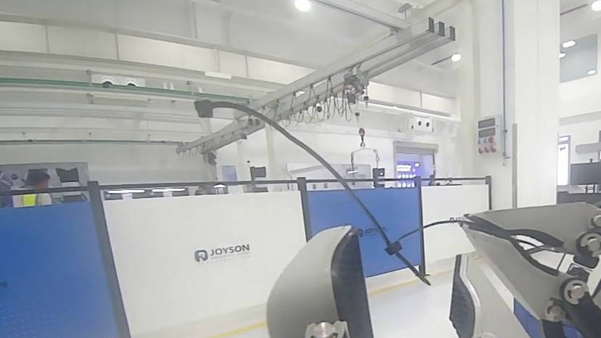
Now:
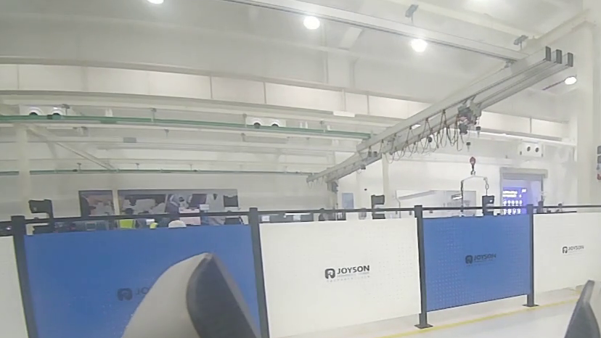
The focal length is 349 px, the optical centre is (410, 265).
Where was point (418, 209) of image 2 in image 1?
[301, 182]
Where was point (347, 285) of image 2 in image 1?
[223, 267]
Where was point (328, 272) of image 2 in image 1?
[199, 254]
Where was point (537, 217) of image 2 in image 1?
[425, 189]
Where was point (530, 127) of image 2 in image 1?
[420, 101]
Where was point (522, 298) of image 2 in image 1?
[414, 269]
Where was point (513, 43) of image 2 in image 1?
[398, 11]
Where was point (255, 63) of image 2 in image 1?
[100, 9]
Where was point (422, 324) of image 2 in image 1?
hidden
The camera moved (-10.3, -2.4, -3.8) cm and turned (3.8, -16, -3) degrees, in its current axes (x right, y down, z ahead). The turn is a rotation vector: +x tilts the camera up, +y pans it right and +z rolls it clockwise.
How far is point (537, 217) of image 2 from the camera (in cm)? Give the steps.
Match in image 1: (425, 189)
Lens distortion: small
Corrected for the turn = (425, 189) rotated by (-3.8, 16, 3) degrees = (529, 213)
Parallax in x = 529 − 537 = -8 px, too small to triangulate
Depth ≈ 384.1 cm
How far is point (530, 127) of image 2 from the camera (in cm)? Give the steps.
Match in image 1: (420, 101)
Lens distortion: small
Corrected for the turn = (420, 101) rotated by (-3.8, 16, 3) degrees = (528, 124)
Parallax in y = 124 − 127 = -3 px, too small to triangulate
Depth ≈ 541.0 cm
